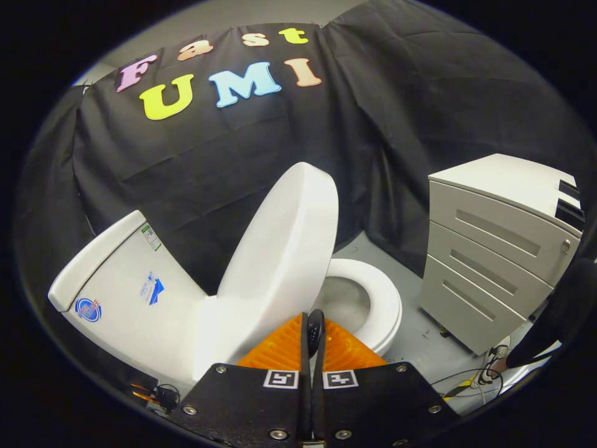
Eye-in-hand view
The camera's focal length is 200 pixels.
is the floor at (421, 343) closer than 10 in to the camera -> no
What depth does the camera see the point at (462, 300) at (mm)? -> 376 mm
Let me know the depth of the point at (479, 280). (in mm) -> 306 mm
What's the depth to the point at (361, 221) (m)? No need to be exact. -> 1.36 m
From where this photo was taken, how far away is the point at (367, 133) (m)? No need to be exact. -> 1.03 m
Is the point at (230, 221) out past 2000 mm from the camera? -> no
